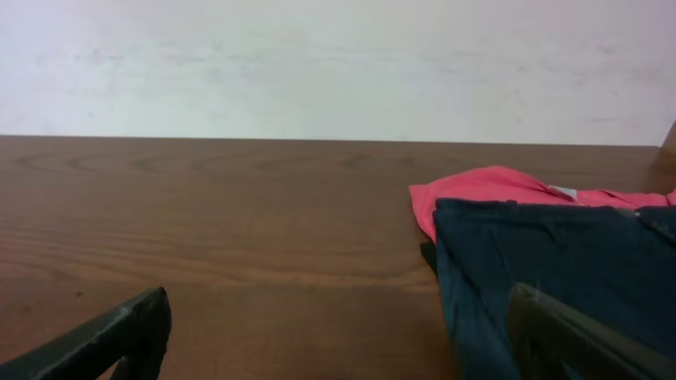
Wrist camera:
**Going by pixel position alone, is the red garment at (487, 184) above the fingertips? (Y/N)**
Y.

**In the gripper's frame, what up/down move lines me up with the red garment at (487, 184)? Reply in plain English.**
You'd move 4.5 inches down.

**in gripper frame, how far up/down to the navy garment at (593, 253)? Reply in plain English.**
You'd move 4.8 inches down.

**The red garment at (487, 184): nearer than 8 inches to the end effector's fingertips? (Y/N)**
N

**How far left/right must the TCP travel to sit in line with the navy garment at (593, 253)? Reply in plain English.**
My estimate is 9.7 inches to the right.

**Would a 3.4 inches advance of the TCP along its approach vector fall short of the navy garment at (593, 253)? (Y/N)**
Y

